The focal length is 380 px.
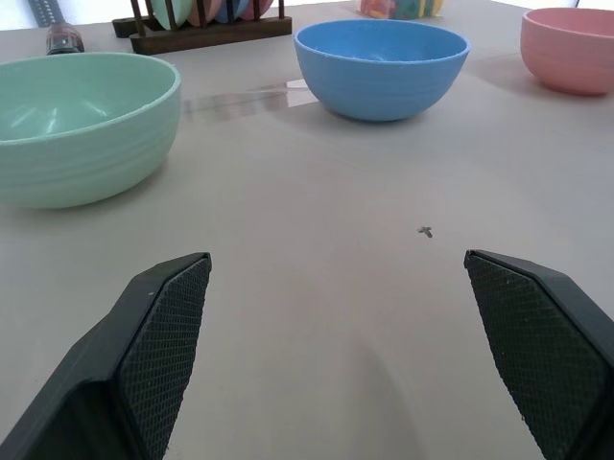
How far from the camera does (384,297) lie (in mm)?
164

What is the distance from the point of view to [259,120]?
1.028ft

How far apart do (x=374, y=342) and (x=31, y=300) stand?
0.489ft

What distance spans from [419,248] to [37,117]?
26.2cm

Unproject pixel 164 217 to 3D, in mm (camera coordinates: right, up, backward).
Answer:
(-78, 8, -209)

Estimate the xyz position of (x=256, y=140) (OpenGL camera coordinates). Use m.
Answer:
(-0.037, 0.069, -0.286)

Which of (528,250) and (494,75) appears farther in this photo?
(494,75)

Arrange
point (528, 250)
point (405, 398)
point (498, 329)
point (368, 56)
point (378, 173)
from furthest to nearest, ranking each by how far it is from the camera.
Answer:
point (368, 56), point (378, 173), point (528, 250), point (405, 398), point (498, 329)

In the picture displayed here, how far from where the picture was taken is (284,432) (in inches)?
4.68

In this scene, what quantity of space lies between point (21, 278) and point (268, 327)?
0.120 m

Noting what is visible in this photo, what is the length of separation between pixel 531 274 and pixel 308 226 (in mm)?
136

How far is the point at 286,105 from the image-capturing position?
1.104 feet

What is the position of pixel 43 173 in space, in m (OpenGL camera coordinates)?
(-0.127, 0.028, -0.181)

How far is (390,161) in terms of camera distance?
25.8 centimetres

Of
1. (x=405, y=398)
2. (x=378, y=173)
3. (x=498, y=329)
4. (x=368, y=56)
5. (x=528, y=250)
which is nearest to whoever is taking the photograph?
(x=498, y=329)

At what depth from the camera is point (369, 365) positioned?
13.9 cm

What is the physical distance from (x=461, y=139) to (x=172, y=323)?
266 millimetres

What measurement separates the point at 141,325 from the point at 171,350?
0.013 m

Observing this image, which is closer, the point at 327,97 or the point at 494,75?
the point at 327,97

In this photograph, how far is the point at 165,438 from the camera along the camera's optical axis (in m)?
0.072

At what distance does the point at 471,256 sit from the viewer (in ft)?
0.332

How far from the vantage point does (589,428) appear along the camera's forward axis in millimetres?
60

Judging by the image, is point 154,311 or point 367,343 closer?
point 154,311
